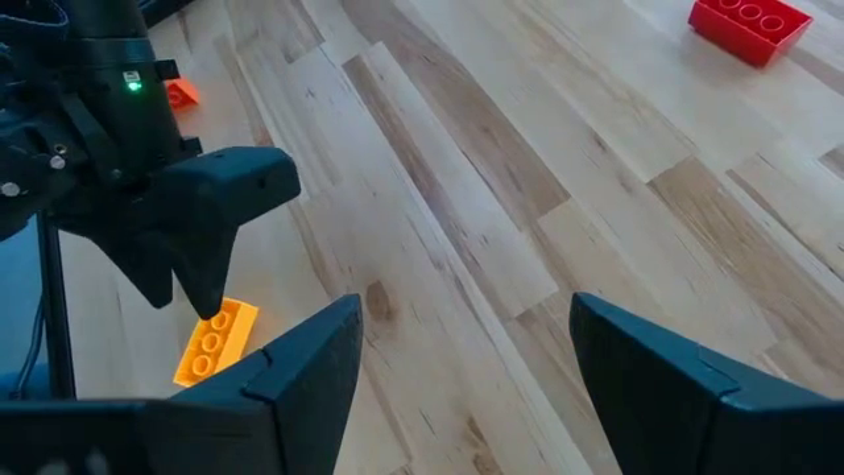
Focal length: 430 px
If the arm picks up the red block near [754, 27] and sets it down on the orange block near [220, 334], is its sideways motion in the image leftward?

yes

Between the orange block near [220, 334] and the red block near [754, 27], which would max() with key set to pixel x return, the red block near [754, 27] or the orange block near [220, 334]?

the red block

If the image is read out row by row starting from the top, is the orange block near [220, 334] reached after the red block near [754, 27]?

yes

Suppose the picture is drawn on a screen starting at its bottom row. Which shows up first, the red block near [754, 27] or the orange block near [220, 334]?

the orange block

